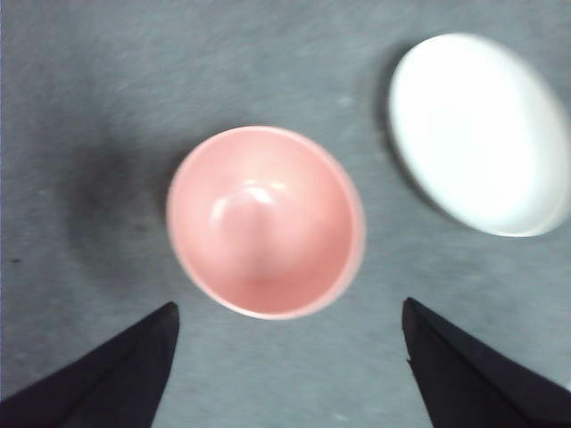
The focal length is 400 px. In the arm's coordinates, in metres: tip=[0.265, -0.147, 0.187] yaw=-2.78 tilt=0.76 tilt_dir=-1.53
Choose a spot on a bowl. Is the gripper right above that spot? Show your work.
Bowl: at (266, 218)
Spot straight below the gripper: (223, 342)
Gap right in the picture ≈ 0.026 m
Gap up in the picture ≈ 0.088 m
Picture right, in the arm's axes = (cos(yaw), sin(yaw)) = (cos(-2.78), sin(-2.78)) = (-0.935, -0.354)
Picture up, in the arm's axes = (-sin(yaw), cos(yaw)) = (0.354, -0.935)
Move = gap right × picture right + gap up × picture up = 0.026 × (-0.935, -0.354) + 0.088 × (0.354, -0.935) = (0.007, -0.091) m
Target = tip + move = (0.265, -0.147) + (0.007, -0.091) = (0.272, -0.238) m
Distance to move = √(0.007² + (-0.091)²) = 0.091 m
Lined up (within 0.02 m)? 0.091 ≥ 0.02, so no
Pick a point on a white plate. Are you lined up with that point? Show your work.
White plate: at (480, 125)
Spot straight below the gripper: (223, 342)
Gap right in the picture ≈ 0.238 m
Gap up in the picture ≈ 0.206 m
Picture right, in the arm's axes = (cos(yaw), sin(yaw)) = (cos(-2.78), sin(-2.78)) = (-0.935, -0.354)
Picture up, in the arm's axes = (-sin(yaw), cos(yaw)) = (0.354, -0.935)
Move = gap right × picture right + gap up × picture up = 0.238 × (-0.935, -0.354) + 0.206 × (0.354, -0.935) = (-0.150, -0.277) m
Target = tip + move = (0.265, -0.147) + (-0.150, -0.277) = (0.115, -0.424) m
Distance to move = √((-0.150)² + (-0.277)²) = 0.315 m
Lined up (within 0.02 m)? 0.315 ≥ 0.02, so no
